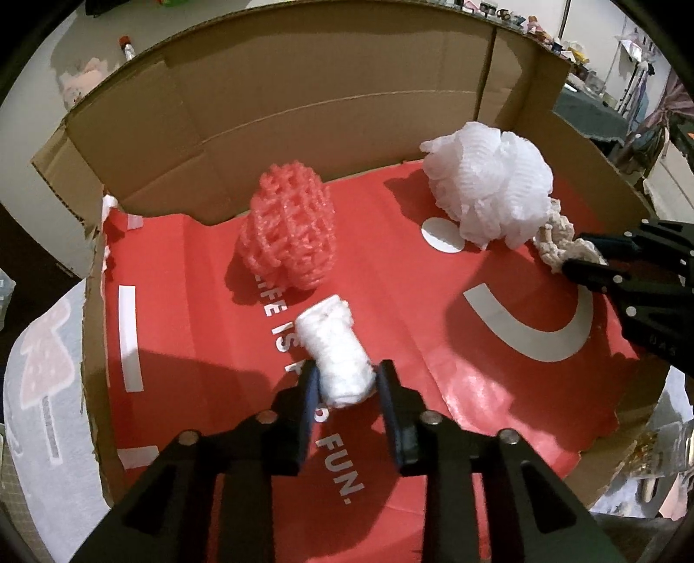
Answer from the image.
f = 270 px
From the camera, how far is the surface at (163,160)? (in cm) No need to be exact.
It's 11 cm away.
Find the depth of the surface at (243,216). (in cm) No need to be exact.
The camera is 18 cm from the surface at (243,216).
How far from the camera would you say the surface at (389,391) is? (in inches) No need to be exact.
Depth: 4 in.
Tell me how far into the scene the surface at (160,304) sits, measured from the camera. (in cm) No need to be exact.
Looks like 12 cm.
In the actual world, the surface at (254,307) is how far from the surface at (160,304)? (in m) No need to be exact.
0.06 m or so.
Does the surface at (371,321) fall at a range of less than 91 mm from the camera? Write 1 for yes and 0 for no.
0
